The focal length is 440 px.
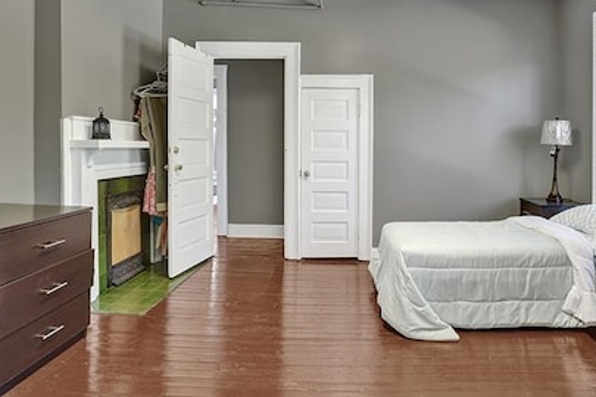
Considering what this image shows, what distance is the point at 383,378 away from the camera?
7.71ft

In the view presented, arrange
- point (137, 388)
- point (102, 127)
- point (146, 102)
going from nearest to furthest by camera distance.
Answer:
point (137, 388) < point (102, 127) < point (146, 102)

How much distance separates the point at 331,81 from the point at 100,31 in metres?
2.15

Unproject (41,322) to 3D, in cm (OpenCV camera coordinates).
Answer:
(-134, 64, 256)

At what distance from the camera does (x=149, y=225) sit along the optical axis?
4566 mm

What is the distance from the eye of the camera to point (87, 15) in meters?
3.51

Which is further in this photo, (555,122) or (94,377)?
(555,122)

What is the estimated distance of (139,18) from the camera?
168 inches

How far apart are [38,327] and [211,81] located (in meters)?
2.79

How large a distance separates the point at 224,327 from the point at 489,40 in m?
3.72

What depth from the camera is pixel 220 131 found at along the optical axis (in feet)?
19.0

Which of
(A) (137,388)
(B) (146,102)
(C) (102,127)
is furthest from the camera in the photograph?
(B) (146,102)

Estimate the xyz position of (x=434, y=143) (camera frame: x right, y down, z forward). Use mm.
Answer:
(1459, -591, 4479)

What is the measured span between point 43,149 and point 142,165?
44.0 inches

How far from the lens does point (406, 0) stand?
4.36 metres

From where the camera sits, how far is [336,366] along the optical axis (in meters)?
2.50

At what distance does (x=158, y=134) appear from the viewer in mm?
4360

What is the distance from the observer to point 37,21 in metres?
3.18

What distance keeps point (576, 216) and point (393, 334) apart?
1.67 metres

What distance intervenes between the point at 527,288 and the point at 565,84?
8.23 ft

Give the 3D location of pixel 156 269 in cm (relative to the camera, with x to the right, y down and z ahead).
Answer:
(-135, 67, 452)

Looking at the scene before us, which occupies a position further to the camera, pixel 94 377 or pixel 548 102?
pixel 548 102
